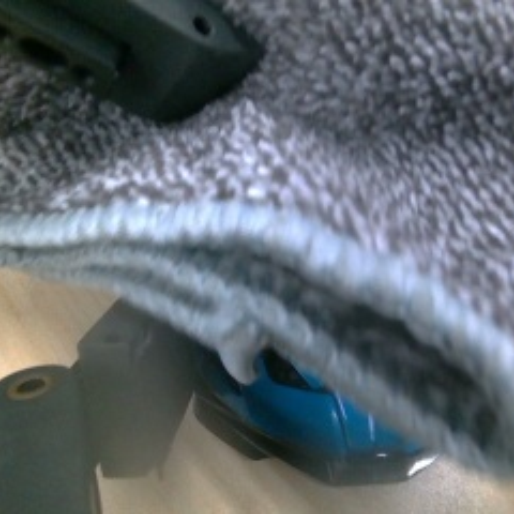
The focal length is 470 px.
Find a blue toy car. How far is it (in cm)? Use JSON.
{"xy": [281, 418], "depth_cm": 7.3}
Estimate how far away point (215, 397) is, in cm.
7.7
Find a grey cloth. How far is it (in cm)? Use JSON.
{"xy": [360, 221], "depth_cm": 6.2}
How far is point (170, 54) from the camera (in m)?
0.07
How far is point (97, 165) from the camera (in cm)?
7.3
